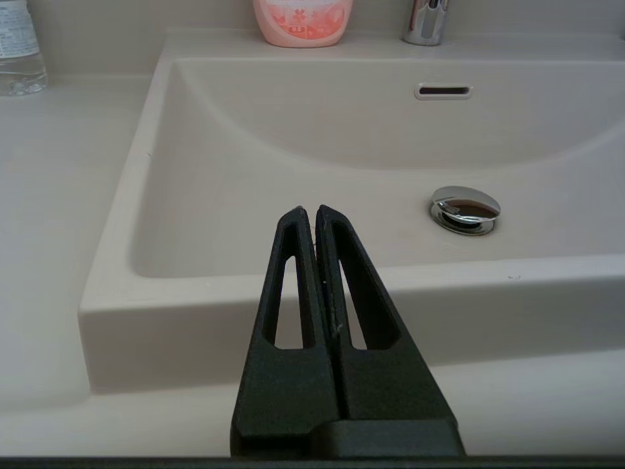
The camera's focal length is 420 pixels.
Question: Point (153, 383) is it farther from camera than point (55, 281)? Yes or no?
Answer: No.

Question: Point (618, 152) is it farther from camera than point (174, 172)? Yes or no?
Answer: Yes.

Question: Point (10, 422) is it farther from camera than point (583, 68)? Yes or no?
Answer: No.

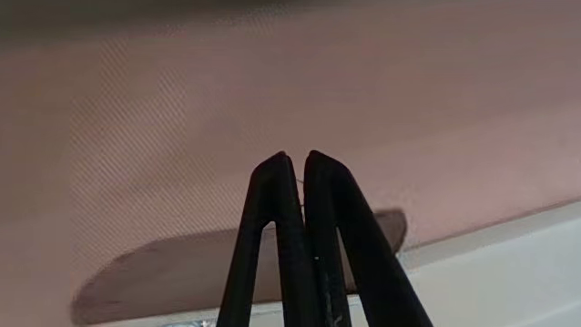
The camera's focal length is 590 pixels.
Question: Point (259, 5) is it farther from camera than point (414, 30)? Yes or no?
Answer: No.

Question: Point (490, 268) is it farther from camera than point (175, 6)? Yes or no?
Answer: Yes.

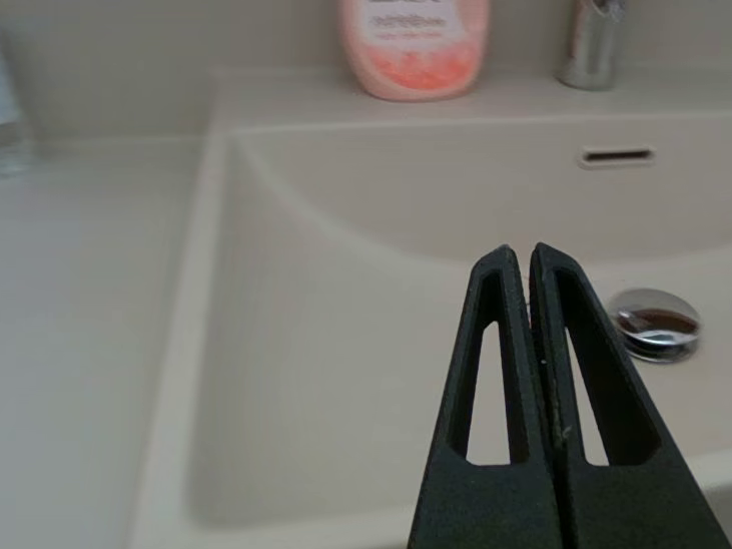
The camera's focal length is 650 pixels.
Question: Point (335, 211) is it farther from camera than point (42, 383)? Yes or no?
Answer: Yes.

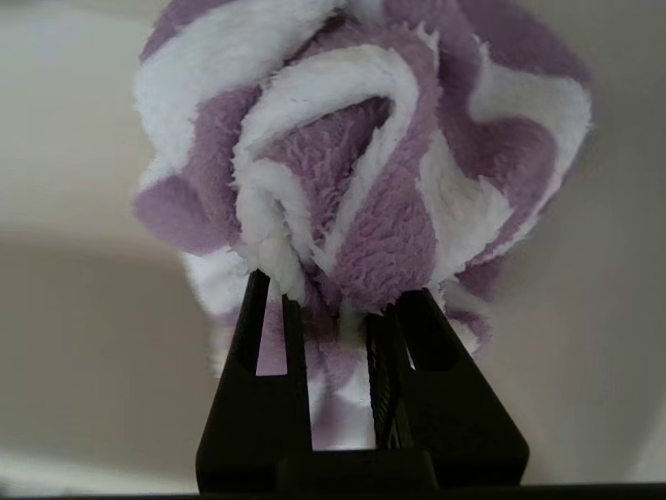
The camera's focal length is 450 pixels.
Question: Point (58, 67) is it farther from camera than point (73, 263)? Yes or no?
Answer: No.

